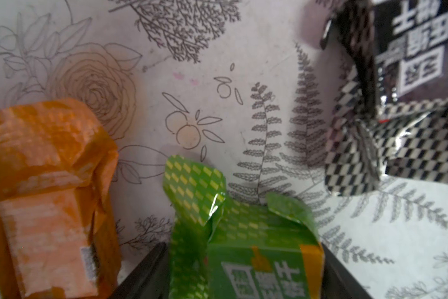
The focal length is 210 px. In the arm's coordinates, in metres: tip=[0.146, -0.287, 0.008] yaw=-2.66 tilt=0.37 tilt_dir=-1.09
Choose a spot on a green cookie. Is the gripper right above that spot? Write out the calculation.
Green cookie: at (251, 228)
Going straight down, the gripper lands at: (242, 249)
Gap right in the picture ≈ 0.003 m
Gap up in the picture ≈ 0.017 m
Picture right, in the arm's axes = (cos(yaw), sin(yaw)) = (cos(-2.66), sin(-2.66)) = (-0.886, -0.463)
Picture up, in the arm's axes = (-sin(yaw), cos(yaw)) = (0.463, -0.886)
Move = gap right × picture right + gap up × picture up = 0.003 × (-0.886, -0.463) + 0.017 × (0.463, -0.886) = (0.005, -0.016) m
New position = tip + move = (0.146, -0.287) + (0.005, -0.016) = (0.151, -0.303) m
Distance to move = √(0.005² + (-0.016)²) = 0.017 m
Lined up (within 0.02 m)? 0.017 < 0.02, so yes
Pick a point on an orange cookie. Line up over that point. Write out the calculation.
Orange cookie: at (32, 196)
Going straight down, the gripper lands at: (242, 249)
Gap right in the picture ≈ -0.077 m
Gap up in the picture ≈ 0.030 m
Picture right, in the arm's axes = (cos(yaw), sin(yaw)) = (cos(-2.66), sin(-2.66)) = (-0.886, -0.463)
Picture up, in the arm's axes = (-sin(yaw), cos(yaw)) = (0.463, -0.886)
Move = gap right × picture right + gap up × picture up = -0.077 × (-0.886, -0.463) + 0.030 × (0.463, -0.886) = (0.082, 0.009) m
New position = tip + move = (0.146, -0.287) + (0.082, 0.009) = (0.228, -0.278) m
Distance to move = √(0.082² + 0.009²) = 0.082 m
Lined up already (within 0.02 m)? 0.082 ≥ 0.02, so no
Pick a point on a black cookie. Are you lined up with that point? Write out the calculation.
Black cookie: at (410, 82)
Going straight down, the gripper lands at: (242, 249)
Gap right in the picture ≈ 0.058 m
Gap up in the picture ≈ 0.068 m
Picture right, in the arm's axes = (cos(yaw), sin(yaw)) = (cos(-2.66), sin(-2.66)) = (-0.886, -0.463)
Picture up, in the arm's axes = (-sin(yaw), cos(yaw)) = (0.463, -0.886)
Move = gap right × picture right + gap up × picture up = 0.058 × (-0.886, -0.463) + 0.068 × (0.463, -0.886) = (-0.020, -0.087) m
New position = tip + move = (0.146, -0.287) + (-0.020, -0.087) = (0.126, -0.374) m
Distance to move = √((-0.020)² + (-0.087)²) = 0.089 m
Lined up (within 0.02 m)? 0.089 ≥ 0.02, so no
